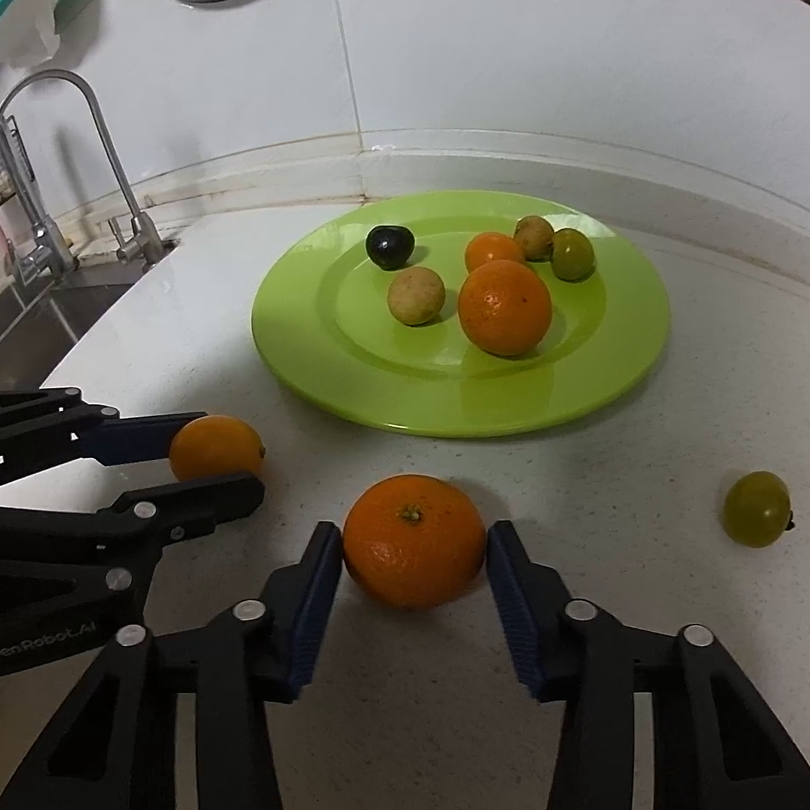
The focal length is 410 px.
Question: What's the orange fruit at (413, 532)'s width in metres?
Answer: I'd put it at 0.038 m.

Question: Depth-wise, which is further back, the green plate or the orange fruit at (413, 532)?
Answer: I'd go with the green plate.

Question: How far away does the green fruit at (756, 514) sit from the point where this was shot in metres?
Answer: The camera is 0.102 m from the green fruit at (756, 514).

